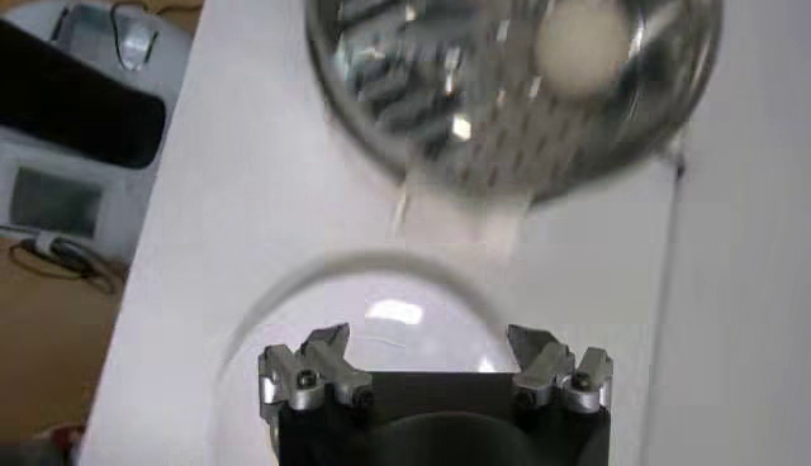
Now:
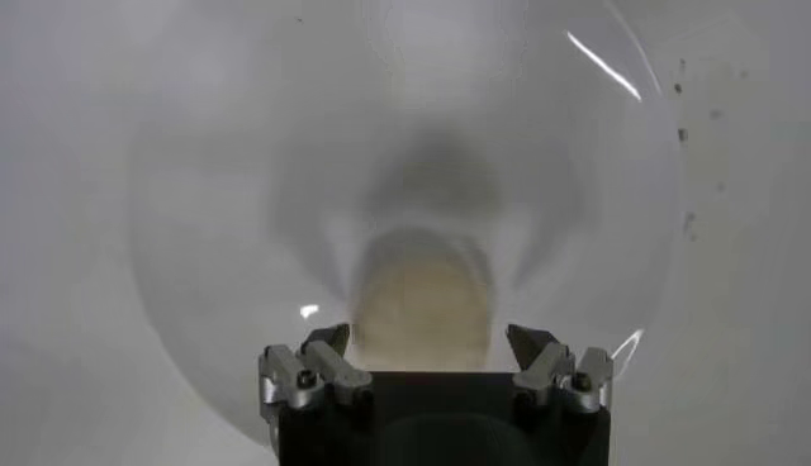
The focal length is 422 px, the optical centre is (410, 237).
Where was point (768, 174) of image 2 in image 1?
hidden
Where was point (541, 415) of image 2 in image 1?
on the gripper
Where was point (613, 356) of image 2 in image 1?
out of view
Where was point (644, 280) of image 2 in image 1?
out of view
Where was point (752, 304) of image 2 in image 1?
out of view
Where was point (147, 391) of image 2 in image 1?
out of view
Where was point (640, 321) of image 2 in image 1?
out of view
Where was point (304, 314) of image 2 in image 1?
out of view
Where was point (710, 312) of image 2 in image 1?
out of view
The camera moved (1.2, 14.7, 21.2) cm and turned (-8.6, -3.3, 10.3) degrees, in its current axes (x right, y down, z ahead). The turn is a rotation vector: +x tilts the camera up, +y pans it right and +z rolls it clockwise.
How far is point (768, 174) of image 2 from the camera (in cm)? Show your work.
Same point in image 1: hidden, so can't triangulate
Depth ≈ 28.0 cm
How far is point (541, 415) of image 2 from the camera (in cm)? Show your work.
Same point in image 1: it moves with the camera, so can't triangulate
Depth ≈ 14.6 cm
